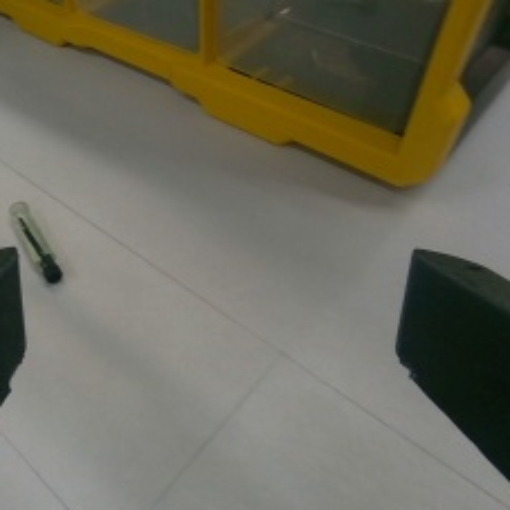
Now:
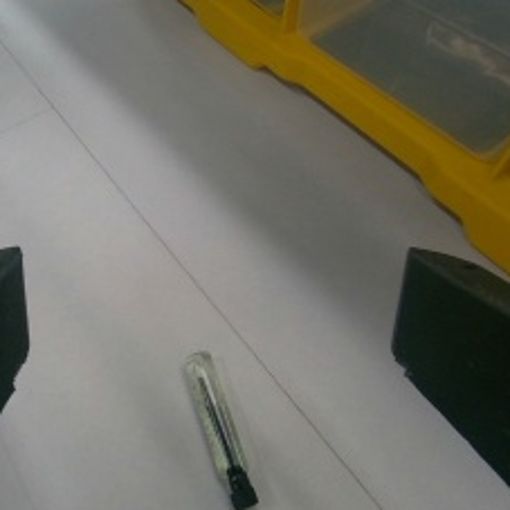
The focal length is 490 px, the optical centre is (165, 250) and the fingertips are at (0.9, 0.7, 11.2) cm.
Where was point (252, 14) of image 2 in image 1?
[49, 7]
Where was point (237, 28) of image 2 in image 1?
[39, 18]
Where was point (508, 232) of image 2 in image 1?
[223, 95]
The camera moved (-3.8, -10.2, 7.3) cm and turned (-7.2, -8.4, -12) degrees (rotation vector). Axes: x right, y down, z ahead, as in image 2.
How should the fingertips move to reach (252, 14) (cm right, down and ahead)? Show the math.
Same point in image 1: (49, 7)
Lens distortion: small
Without the rotation = (49, 7) rotated by (7.2, 8.4, 12) degrees = (179, -83)
Parallax in y = -83 − 14 = -97 px
Pixels from centre = -83 − 250 = -333 px
Depth = (focal length × move down − pixels from centre × move ahead) / parallax = (490 × (-10.2) − (-333) × 7.3) / (-97) = (-4998 − (-2430.9)) / (-97) = -2567.1 / (-97) = 26.5 cm
Right of the camera ≈ 4.8 cm
Down from the camera ≈ -12.9 cm
From the fingertips = (right, down, depth) − fingertips = (4.8, -12.9, 26.5) − (0.9, 0.7, 11.2) = (3.9, -13.6, 15.3) cm
Is that point where the fingertips would close? no
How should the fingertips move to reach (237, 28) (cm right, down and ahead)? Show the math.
Same point in image 1: (39, 18)
Lens distortion: small
Without the rotation = (39, 18) rotated by (7.2, 8.4, 12) degrees = (166, -72)
Parallax in y = -72 − 28 = -100 px
Pixels from centre = -72 − 250 = -322 px
Depth = (focal length × move down − pixels from centre × move ahead) / parallax = (490 × (-10.2) − (-322) × 7.3) / (-100) = (-4998 − (-2350.6)) / (-100) = -2647.4 / (-100) = 26.5 cm
Right of the camera = (x − centre x) × depth / focal length = (237 − 165) × 26.5 / 490 = 3.9 cm
Down from the camera = (y − centre y) × depth / focal length = (28 − 250) × 26.5 / 490 = -12.0 cm
From the fingertips = (right, down, depth) − fingertips = (3.9, -12.0, 26.5) − (0.9, 0.7, 11.2) = (3.0, -12.7, 15.3) cm
Is that point where the fingertips would close? no
